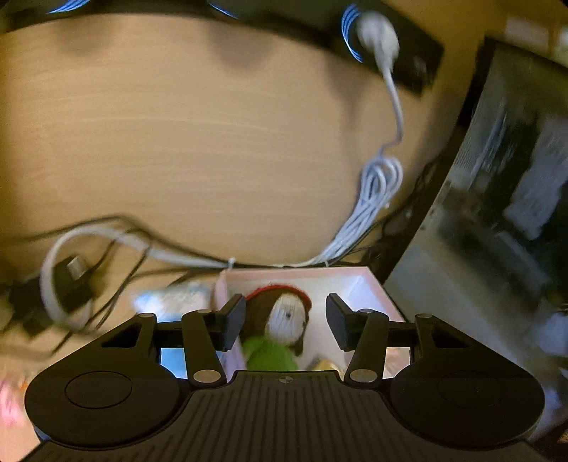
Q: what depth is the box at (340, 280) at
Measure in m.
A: Roughly 0.344m.
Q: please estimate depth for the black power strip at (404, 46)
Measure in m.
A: Roughly 0.230m.
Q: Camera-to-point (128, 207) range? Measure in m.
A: Roughly 0.251m.
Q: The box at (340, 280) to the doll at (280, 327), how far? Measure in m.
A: Roughly 0.128m.
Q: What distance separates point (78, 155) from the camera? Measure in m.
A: Roughly 0.195m.
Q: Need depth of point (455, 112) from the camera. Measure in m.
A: Roughly 0.339m.
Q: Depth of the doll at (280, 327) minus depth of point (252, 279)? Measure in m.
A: Roughly -0.041m.
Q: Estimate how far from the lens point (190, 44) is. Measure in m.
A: Roughly 0.183m.
